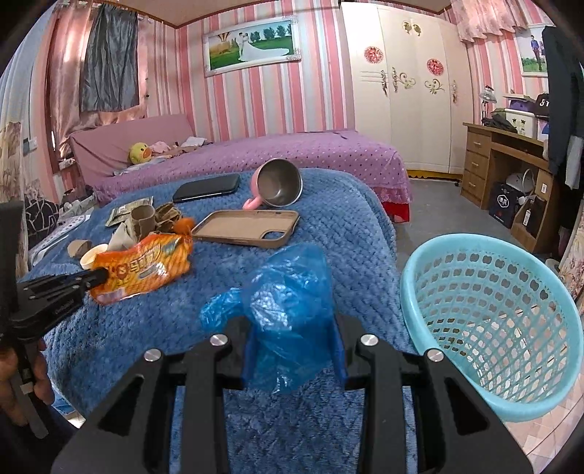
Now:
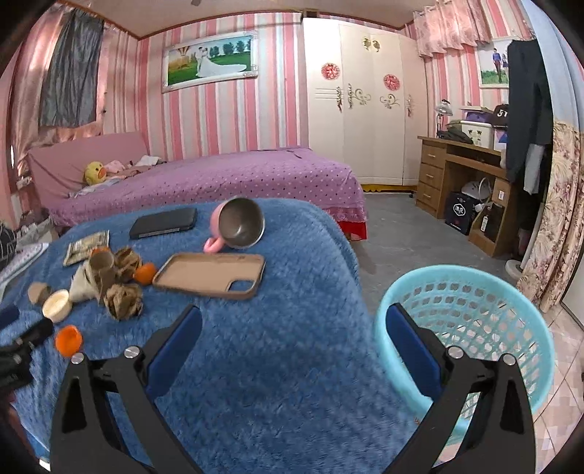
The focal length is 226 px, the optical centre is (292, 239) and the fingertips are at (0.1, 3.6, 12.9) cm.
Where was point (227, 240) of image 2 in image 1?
[266, 200]
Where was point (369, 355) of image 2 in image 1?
[390, 305]
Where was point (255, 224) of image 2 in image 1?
[293, 185]
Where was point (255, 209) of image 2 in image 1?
[293, 170]
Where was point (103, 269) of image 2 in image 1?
[143, 219]
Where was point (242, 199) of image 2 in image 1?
[281, 160]
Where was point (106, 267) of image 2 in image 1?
[146, 217]
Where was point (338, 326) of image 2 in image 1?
[363, 274]
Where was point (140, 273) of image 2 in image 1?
[179, 225]
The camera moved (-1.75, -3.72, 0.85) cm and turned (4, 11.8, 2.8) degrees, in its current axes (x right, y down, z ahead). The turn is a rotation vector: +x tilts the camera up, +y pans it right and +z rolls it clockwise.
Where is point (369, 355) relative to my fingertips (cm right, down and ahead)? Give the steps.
Same point in image 1: (390, 305)
Lens distortion: too large to triangulate
Depth ≈ 16.6 cm
Right of the camera ≈ 6.5 cm
Down from the camera ≈ 9.9 cm
Offset = (right, down, depth) - fingertips = (6.5, 9.9, 16.6) - (0.1, 3.6, 12.9) = (6.4, 6.3, 3.7) cm
Is that point where the fingertips would close? no
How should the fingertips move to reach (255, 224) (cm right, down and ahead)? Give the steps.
Same point in image 1: (293, 185)
Lens distortion: small
Without the rotation = (293, 185) rotated by (-4, -11.8, -2.8) degrees = (244, 202)
Shift in y = 202 - 224 = -22 px
Pixels from centre = 202 - 239 = -37 px
Depth = (focal length · move down - pixels from centre · move ahead) / shift = (226 · (-3.72) - (-37) · 0.85) / (-22) = (-840.72 - (-31.45)) / (-22) = -809.27 / (-22) = 36.8 cm
Right of the camera ≈ -6.2 cm
Down from the camera ≈ -2.5 cm
Offset = (right, down, depth) - fingertips = (-6.2, -2.5, 36.8) - (0.1, 3.6, 12.9) = (-6.3, -6.1, 23.9) cm
Is that point where the fingertips would close? no
